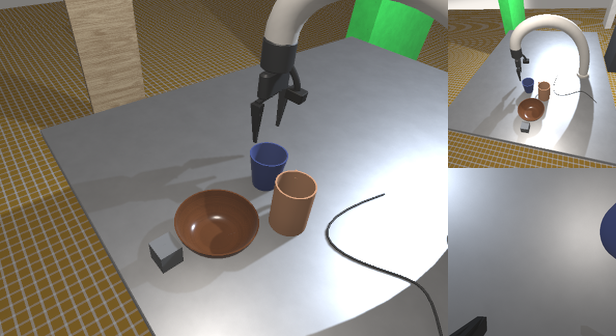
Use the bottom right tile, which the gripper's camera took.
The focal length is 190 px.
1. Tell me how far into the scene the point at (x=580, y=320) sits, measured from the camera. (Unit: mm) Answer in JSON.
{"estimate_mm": 183}
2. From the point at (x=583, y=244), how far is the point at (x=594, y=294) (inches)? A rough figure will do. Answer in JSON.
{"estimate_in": 2}
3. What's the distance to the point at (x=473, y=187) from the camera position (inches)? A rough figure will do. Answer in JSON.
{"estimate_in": 7}
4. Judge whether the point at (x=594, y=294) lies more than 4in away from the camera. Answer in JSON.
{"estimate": true}
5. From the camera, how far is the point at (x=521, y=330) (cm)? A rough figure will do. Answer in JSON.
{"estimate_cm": 19}
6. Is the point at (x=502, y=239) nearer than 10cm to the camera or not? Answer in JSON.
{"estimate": false}
